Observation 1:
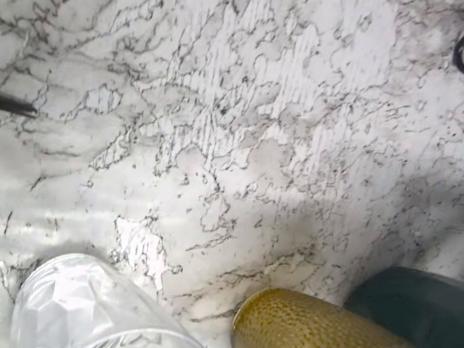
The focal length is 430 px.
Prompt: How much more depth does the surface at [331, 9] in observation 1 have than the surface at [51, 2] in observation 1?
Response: 7.8 cm

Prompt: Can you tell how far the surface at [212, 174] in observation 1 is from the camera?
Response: 22.2 cm

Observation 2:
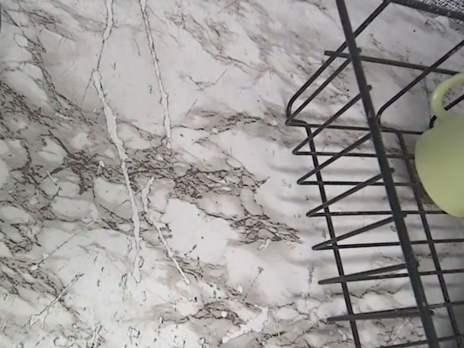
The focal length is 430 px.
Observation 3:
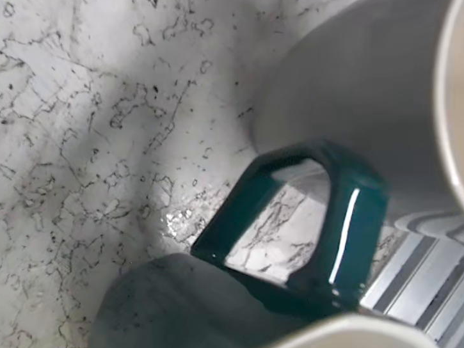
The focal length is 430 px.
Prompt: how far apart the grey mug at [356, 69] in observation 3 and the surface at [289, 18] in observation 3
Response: 8.5 cm

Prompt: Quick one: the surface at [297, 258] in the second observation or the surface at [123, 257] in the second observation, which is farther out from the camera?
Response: The surface at [297, 258] in the second observation

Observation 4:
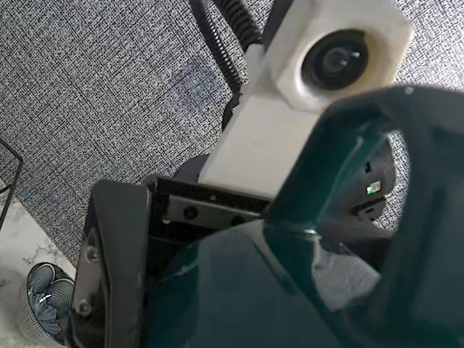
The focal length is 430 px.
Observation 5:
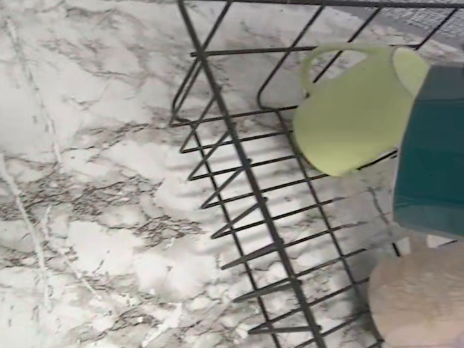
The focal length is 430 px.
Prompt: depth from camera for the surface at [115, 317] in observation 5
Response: 31.1 cm

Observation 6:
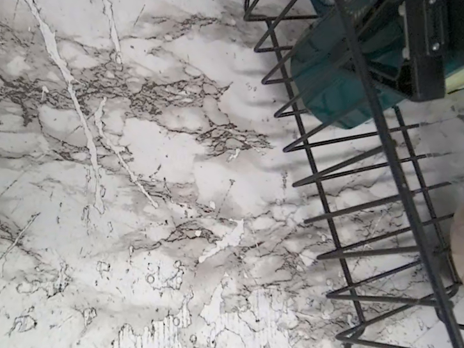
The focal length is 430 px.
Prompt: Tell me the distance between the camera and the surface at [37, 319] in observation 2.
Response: 24.7 cm

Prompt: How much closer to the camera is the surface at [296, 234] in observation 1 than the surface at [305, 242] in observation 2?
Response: 12.8 cm

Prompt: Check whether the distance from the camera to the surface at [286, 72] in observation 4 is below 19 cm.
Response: Yep

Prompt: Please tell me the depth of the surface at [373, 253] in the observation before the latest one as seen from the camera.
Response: 50.8 cm

